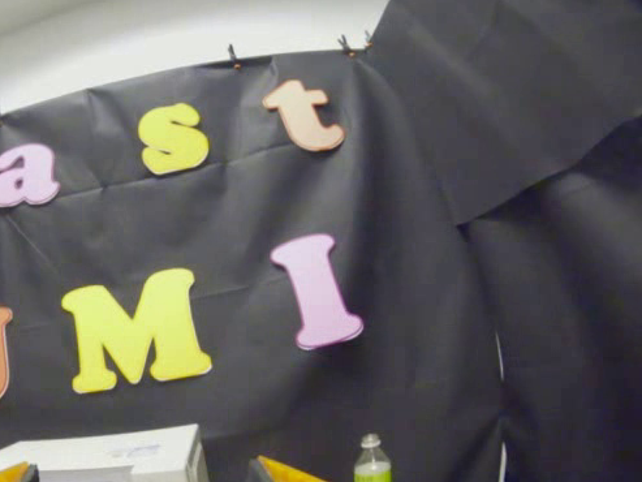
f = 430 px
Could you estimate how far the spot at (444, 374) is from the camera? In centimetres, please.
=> 100.9 centimetres
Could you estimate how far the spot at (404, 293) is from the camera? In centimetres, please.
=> 106.6 centimetres
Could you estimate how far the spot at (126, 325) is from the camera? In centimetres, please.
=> 91.4 centimetres
